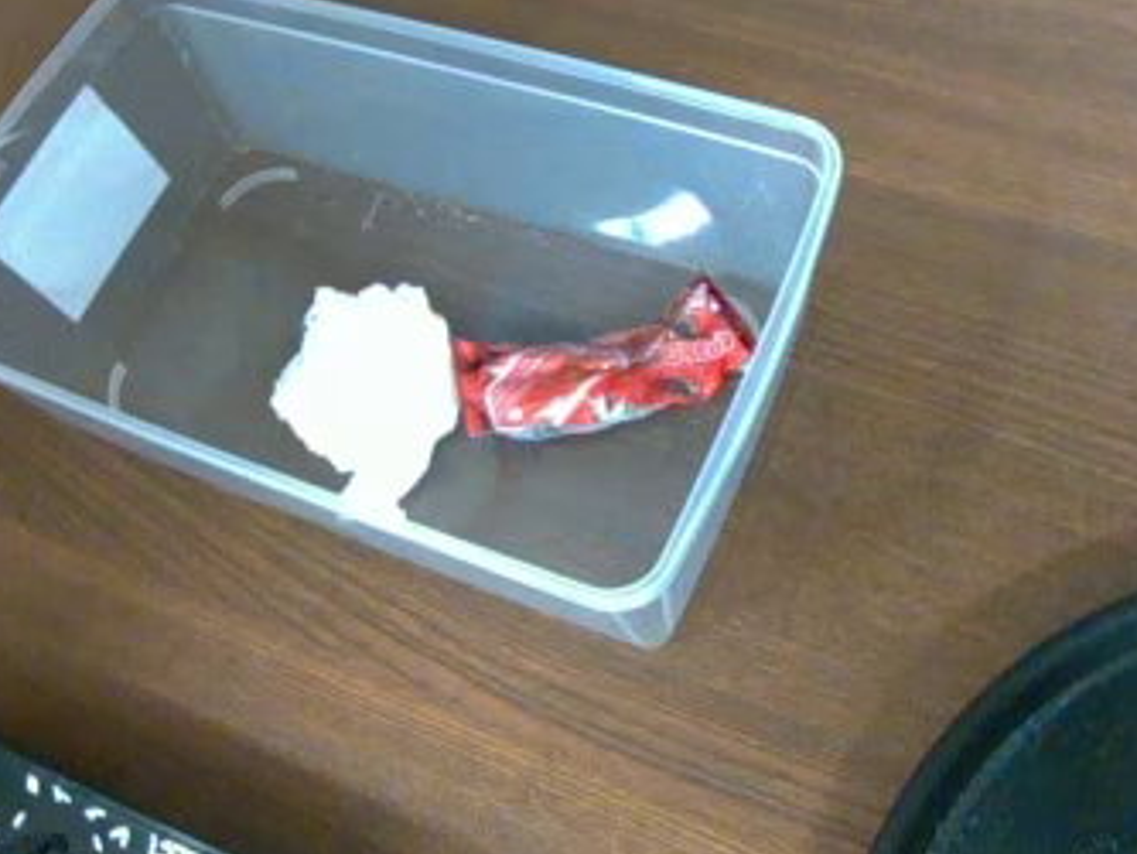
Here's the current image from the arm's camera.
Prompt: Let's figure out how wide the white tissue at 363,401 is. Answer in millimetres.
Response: 74

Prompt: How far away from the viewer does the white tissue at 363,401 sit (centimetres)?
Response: 44.4

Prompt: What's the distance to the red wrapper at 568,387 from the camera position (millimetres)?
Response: 432

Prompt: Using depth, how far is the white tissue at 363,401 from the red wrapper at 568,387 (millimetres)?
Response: 84

